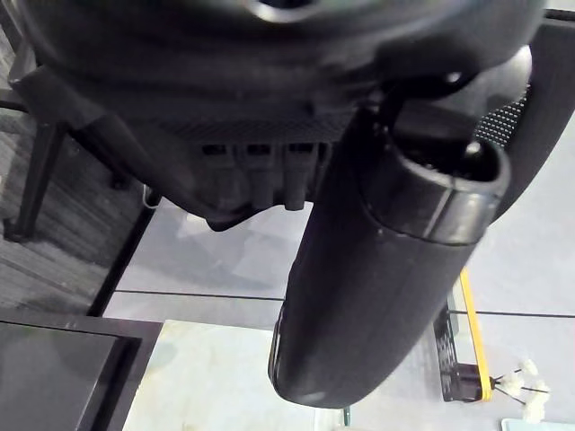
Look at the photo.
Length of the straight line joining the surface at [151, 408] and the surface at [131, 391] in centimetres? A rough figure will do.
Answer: 3 centimeters.
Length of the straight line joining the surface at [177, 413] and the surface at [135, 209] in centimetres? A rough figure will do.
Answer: 104 centimeters.
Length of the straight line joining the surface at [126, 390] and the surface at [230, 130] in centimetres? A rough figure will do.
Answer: 27 centimeters.
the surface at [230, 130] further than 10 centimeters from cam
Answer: Nope.
